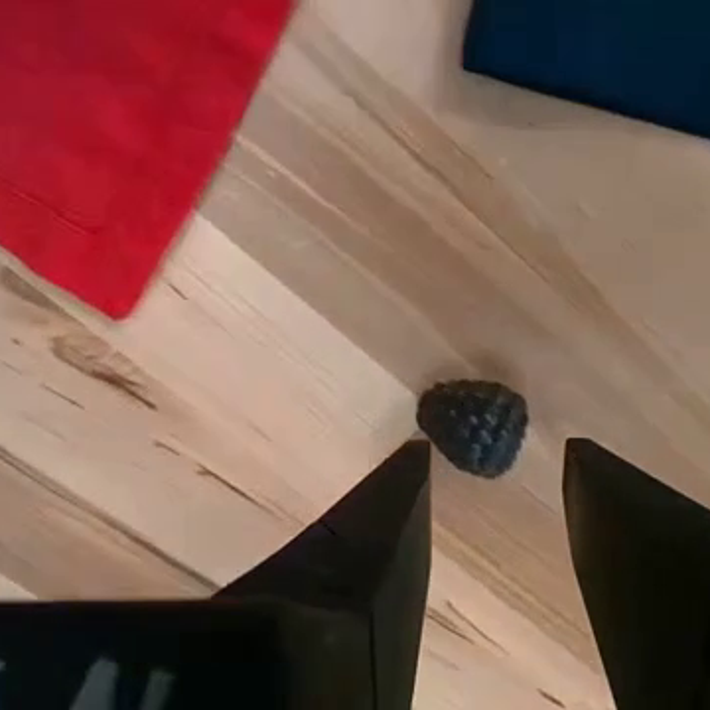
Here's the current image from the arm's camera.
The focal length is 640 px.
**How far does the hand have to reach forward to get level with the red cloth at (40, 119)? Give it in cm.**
5.8 cm

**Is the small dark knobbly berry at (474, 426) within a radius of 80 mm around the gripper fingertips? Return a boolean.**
true

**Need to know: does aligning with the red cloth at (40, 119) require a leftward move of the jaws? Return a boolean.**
true

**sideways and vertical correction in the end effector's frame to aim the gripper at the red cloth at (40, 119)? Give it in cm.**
10.3 cm left / 5.6 cm up

